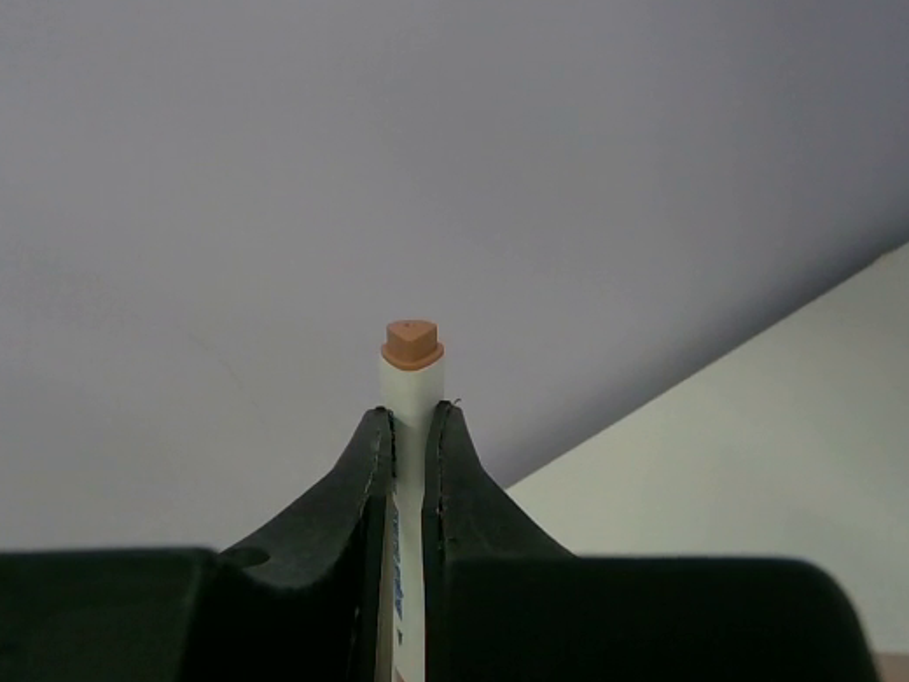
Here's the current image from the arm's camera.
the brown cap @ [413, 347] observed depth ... 5.5 in.
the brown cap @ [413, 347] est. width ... 0.5 in.
